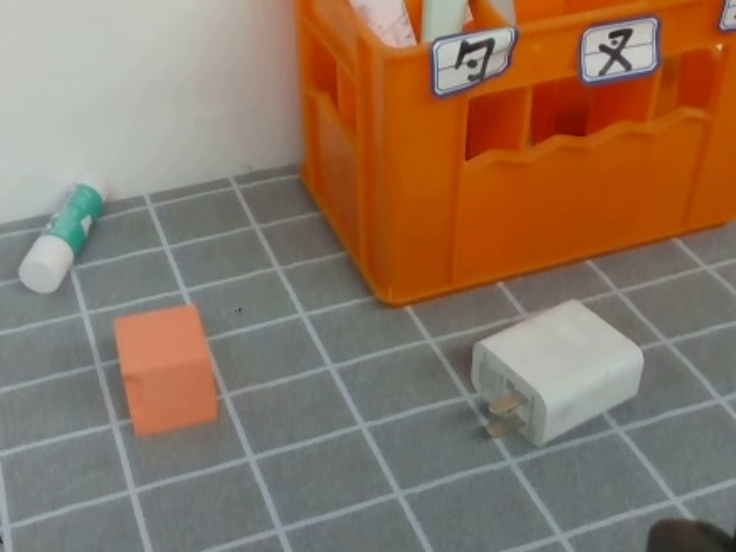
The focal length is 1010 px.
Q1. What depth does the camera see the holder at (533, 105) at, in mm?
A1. Measured from the camera, the holder at (533, 105) is 461 millimeters away.

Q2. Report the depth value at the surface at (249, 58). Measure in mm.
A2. From the viewpoint of this photo, the surface at (249, 58) is 555 millimeters away.

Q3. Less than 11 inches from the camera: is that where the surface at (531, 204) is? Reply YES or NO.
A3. NO.

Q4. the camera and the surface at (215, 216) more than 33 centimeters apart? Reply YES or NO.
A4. YES.

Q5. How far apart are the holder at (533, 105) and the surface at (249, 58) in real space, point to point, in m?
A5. The holder at (533, 105) and the surface at (249, 58) sit about 0.17 meters from each other.

